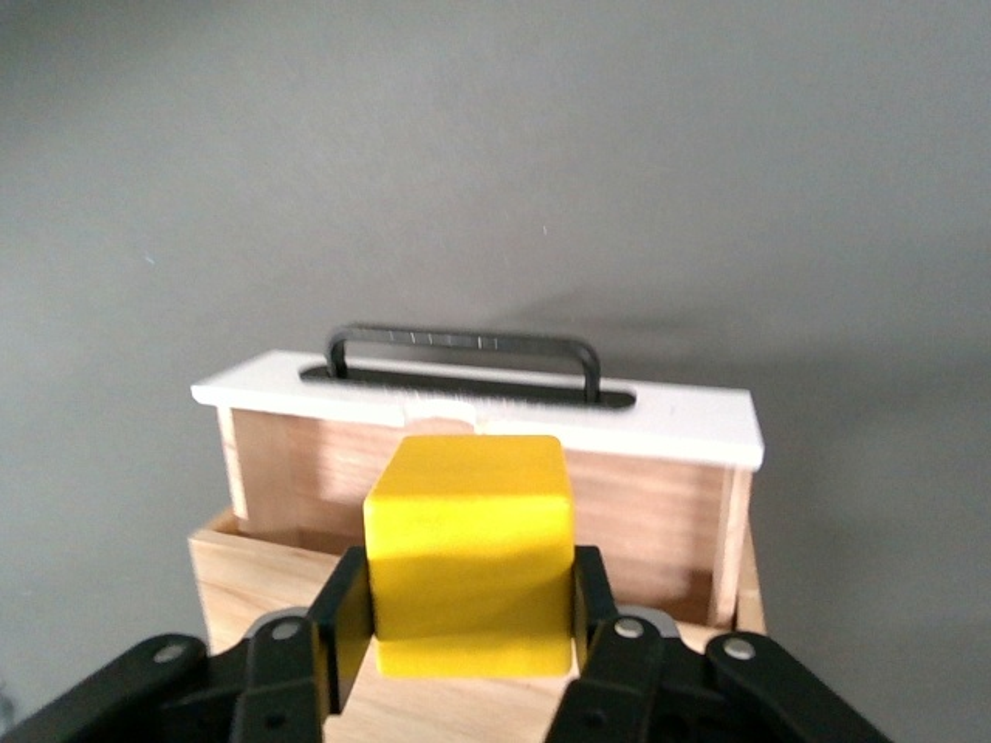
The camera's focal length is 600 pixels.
[INFO] camera-to-block distance: 14.3 centimetres
[INFO] width of the block in scene: 5.0 centimetres
[INFO] range to the open drawer: 36.6 centimetres
